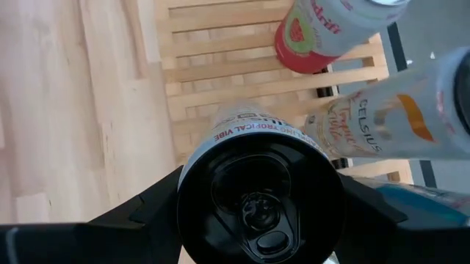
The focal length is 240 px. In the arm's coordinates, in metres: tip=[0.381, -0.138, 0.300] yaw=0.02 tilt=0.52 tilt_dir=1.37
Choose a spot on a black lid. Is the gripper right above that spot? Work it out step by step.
Black lid: at (261, 194)
Spot straight below the gripper: (255, 173)
Gap right in the image ≈ -0.006 m (as if seen from straight overhead; perspective puts the point's pixel right of the landing spot)
Gap up in the image ≈ -0.006 m
Image right, in the arm's axes = (cos(yaw), sin(yaw)) = (cos(0.02), sin(0.02)) = (1.000, 0.020)
Image up, in the arm's axes = (-sin(yaw), cos(yaw)) = (-0.020, 1.000)
Move = gap right × image right + gap up × image up = -0.006 × (1.000, 0.020) + (-0.006) × (-0.020, 1.000) = (-0.006, -0.006) m
New position = tip + move = (0.381, -0.138) + (-0.006, -0.006) = (0.375, -0.144) m
Distance to move = √((-0.006)² + (-0.006)²) = 0.008 m
Lined up (within 0.02 m)? 0.008 < 0.02, so yes
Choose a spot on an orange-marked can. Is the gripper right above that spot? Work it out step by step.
Orange-marked can: at (397, 110)
Spot straight below the gripper: (255, 173)
Gap right in the image ≈ 0.081 m
Gap up in the image ≈ 0.034 m
Image right, in the arm's axes = (cos(yaw), sin(yaw)) = (cos(0.02), sin(0.02)) = (1.000, 0.020)
Image up, in the arm's axes = (-sin(yaw), cos(yaw)) = (-0.020, 1.000)
Move = gap right × image right + gap up × image up = 0.081 × (1.000, 0.020) + 0.034 × (-0.020, 1.000) = (0.080, 0.036) m
New position = tip + move = (0.381, -0.138) + (0.080, 0.036) = (0.461, -0.102) m
Distance to move = √(0.080² + 0.036²) = 0.088 m
Lined up (within 0.02 m)? 0.088 ≥ 0.02, so no
